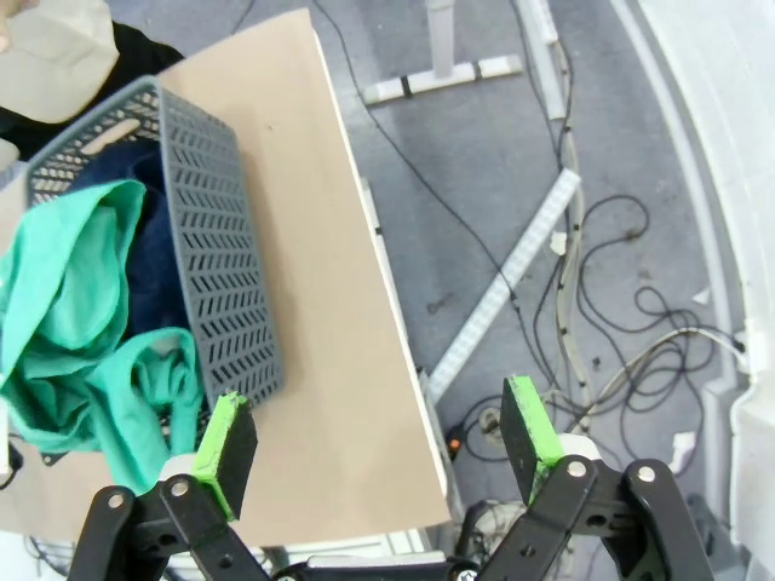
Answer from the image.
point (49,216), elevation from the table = 7 in.
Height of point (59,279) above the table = 8 in.
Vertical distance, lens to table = 16 in.
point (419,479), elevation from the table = 0 in.
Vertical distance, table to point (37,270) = 8 in.
